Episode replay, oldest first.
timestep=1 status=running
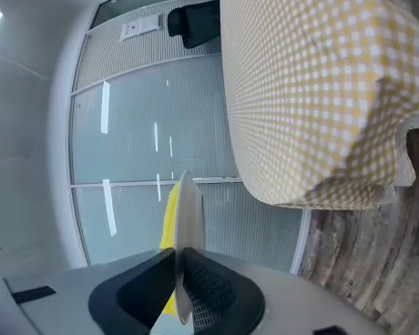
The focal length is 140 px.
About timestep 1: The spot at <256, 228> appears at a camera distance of 1074 mm.
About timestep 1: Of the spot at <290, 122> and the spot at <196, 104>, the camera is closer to the spot at <290, 122>.
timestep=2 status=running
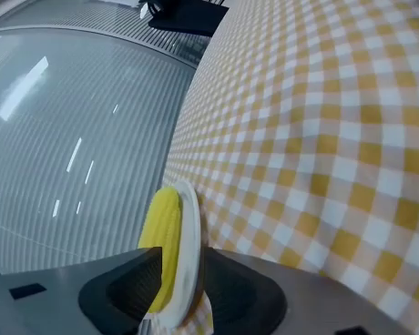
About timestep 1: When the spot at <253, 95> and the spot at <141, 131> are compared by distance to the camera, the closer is the spot at <253, 95>.
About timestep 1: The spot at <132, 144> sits 1045 mm from the camera.
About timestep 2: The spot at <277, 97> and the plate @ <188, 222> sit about 148 mm from each other.
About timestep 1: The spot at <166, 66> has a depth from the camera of 1046 mm.
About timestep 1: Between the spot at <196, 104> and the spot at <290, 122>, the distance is 932 mm.
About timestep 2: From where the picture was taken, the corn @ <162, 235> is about 136 mm away.
